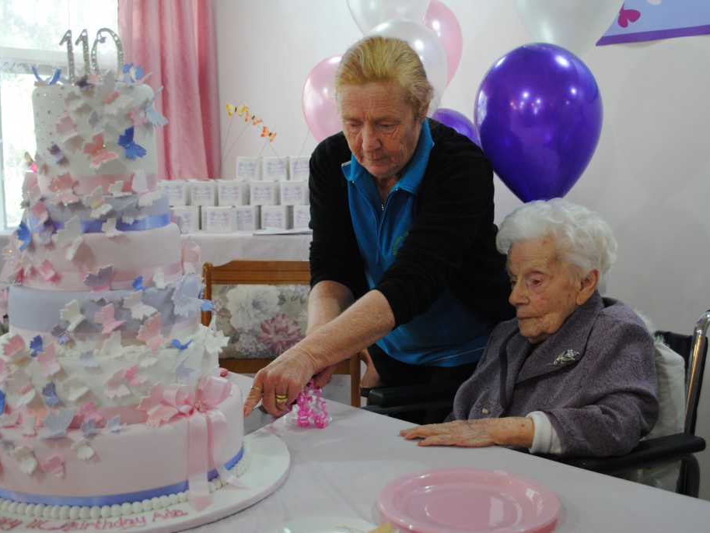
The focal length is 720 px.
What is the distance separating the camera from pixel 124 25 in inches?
190

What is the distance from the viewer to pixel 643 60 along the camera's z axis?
266 centimetres

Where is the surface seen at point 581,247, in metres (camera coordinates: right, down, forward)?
(0.52, -0.04, 1.64)

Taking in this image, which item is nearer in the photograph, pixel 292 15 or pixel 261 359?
pixel 261 359

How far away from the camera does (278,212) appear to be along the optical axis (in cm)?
382

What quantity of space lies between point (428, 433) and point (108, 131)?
77cm

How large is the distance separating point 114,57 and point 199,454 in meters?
3.98

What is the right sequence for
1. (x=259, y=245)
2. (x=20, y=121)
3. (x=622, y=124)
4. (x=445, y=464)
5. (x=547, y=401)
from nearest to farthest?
(x=445, y=464) → (x=547, y=401) → (x=622, y=124) → (x=259, y=245) → (x=20, y=121)

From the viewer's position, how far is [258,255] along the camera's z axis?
3656 mm

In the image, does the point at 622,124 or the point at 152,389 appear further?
the point at 622,124

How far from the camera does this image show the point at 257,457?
50.6 inches

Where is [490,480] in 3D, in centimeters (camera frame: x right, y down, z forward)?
(22, 34, 115)

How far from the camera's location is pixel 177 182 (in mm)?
3857

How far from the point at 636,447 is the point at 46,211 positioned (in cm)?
118

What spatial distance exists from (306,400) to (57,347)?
54cm

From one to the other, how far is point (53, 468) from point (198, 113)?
14.3ft

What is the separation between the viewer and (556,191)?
218 centimetres

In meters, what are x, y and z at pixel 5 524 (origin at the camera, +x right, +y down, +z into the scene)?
(-0.49, 0.36, 1.02)

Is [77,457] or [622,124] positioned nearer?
[77,457]

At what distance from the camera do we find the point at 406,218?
5.76ft

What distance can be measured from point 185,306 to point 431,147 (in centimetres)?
82

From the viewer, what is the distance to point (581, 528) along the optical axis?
1015 millimetres

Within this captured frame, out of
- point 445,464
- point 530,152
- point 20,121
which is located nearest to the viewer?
point 445,464
